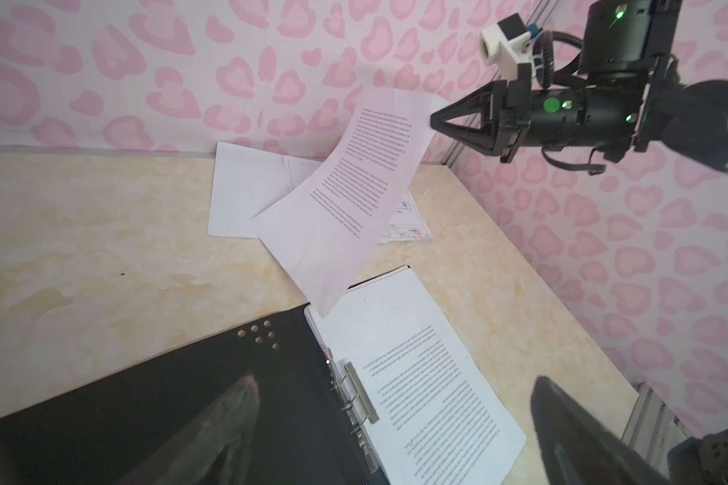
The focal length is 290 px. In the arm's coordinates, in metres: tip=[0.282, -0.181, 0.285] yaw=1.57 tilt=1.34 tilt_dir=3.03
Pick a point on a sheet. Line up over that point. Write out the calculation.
Sheet: pixel (321, 229)
Spot straight below the gripper: below the image
Error right in the image: about -0.012 m
Error up in the image: about 0.285 m
Image right, in the arm's axes = (cos(yaw), sin(yaw)) = (cos(1.57), sin(1.57)) = (0.001, 1.000)
Image up, in the arm's axes = (-sin(yaw), cos(yaw)) = (-1.000, 0.001)
Move = error right * image right + error up * image up = -0.012 * (0.001, 1.000) + 0.285 * (-1.000, 0.001) = (-0.285, -0.012) m
Goal = tip + move = (0.282, -0.181) + (-0.285, -0.012) = (-0.003, -0.193) m
Distance to move = sqrt((-0.285)^2 + (-0.012)^2) = 0.285 m
Lined up to begin with (within 0.02 m)? 0.285 >= 0.02, so no
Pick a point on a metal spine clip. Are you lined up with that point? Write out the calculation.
Metal spine clip: pixel (369, 454)
Spot straight below the gripper: below the image
Error right in the image: about 0.101 m
Error up in the image: about 0.046 m
Image right, in the arm's axes = (cos(yaw), sin(yaw)) = (cos(1.57), sin(1.57)) = (0.001, 1.000)
Image up, in the arm's axes = (-sin(yaw), cos(yaw)) = (-1.000, 0.001)
Move = error right * image right + error up * image up = 0.101 * (0.001, 1.000) + 0.046 * (-1.000, 0.001) = (-0.046, 0.101) m
Goal = tip + move = (0.282, -0.181) + (-0.046, 0.101) = (0.236, -0.080) m
Distance to move = sqrt((-0.046)^2 + 0.101^2) = 0.111 m
Lined up (within 0.02 m)? 0.111 >= 0.02, so no
